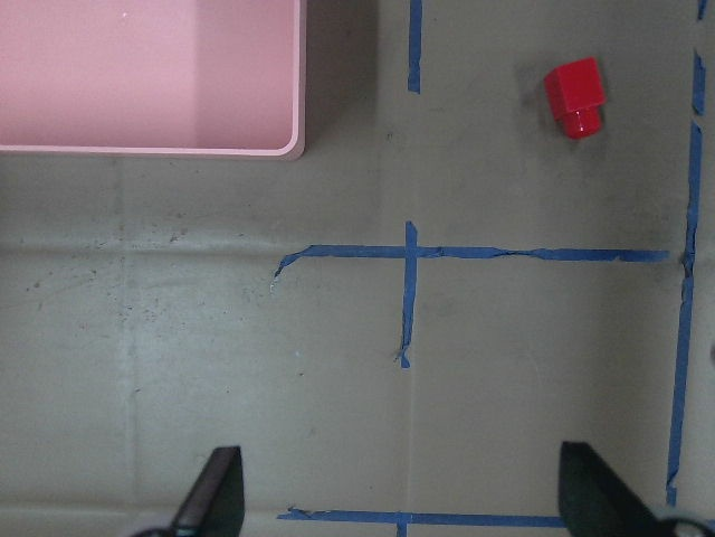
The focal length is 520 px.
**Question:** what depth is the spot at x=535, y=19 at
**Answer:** around 429 mm

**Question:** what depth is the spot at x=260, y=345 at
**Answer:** around 458 mm

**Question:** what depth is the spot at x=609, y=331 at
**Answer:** around 450 mm

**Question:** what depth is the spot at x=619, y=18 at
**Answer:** around 427 mm

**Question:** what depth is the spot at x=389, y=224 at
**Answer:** around 447 mm

